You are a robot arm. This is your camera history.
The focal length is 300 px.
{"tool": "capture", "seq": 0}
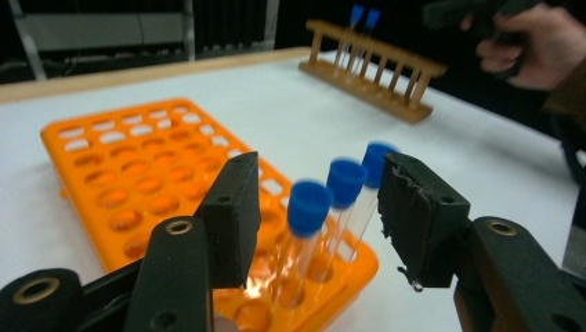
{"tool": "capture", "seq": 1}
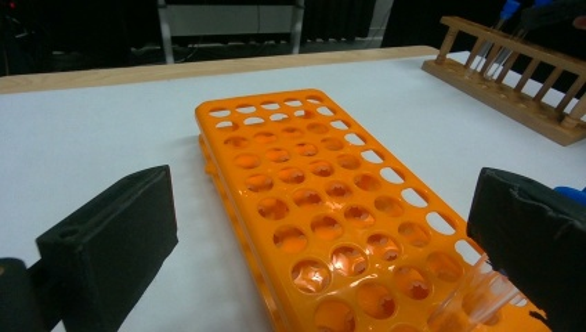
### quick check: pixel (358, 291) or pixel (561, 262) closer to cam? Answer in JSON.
{"answer": "pixel (561, 262)"}

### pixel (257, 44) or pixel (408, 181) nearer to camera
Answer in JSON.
{"answer": "pixel (408, 181)"}

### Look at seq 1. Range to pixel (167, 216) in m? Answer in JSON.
{"answer_m": 0.081}

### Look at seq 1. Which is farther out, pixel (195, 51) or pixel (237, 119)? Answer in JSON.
{"answer": "pixel (195, 51)"}

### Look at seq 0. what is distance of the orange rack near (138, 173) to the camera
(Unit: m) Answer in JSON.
{"answer_m": 0.207}

